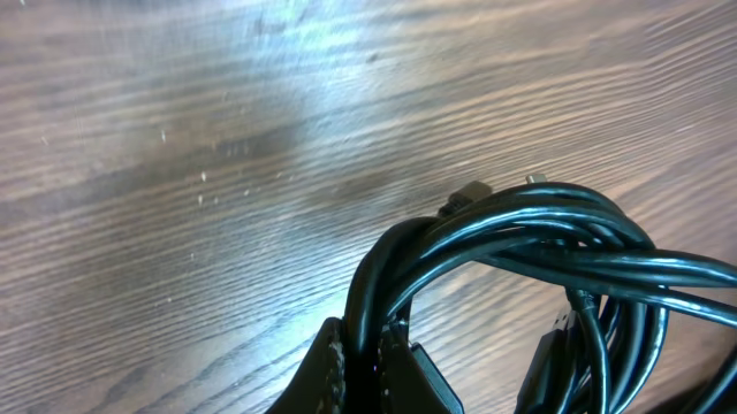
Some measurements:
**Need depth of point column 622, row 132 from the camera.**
~8.8 in

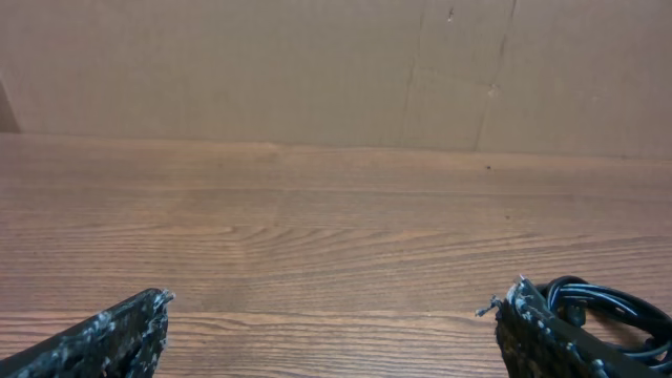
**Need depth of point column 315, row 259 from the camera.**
~14.1 in

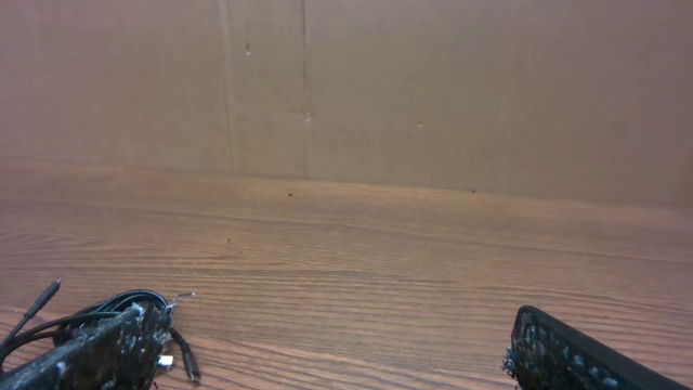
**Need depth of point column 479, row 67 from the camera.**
~21.3 in

